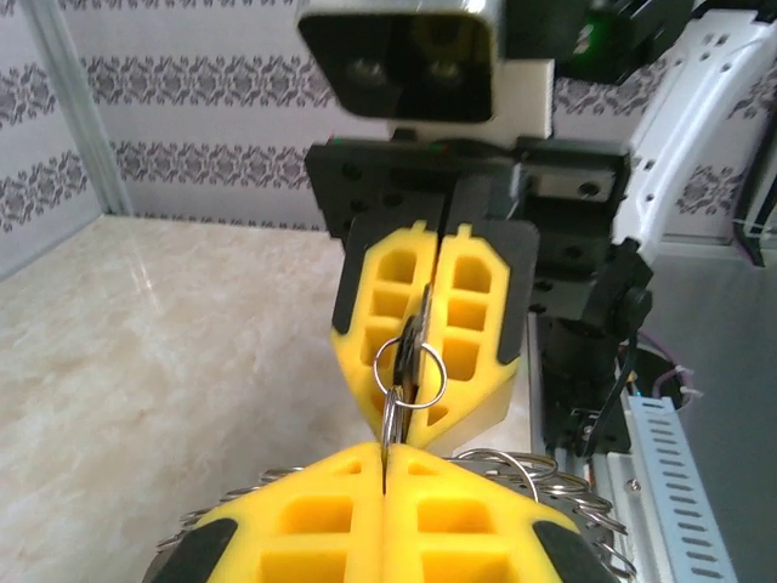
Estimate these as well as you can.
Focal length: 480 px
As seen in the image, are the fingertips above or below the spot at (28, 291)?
Below.

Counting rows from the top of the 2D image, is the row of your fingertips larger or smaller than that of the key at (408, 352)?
Larger.

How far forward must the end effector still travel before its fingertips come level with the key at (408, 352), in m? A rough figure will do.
0.03m.

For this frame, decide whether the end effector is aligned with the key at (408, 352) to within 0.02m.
Yes.

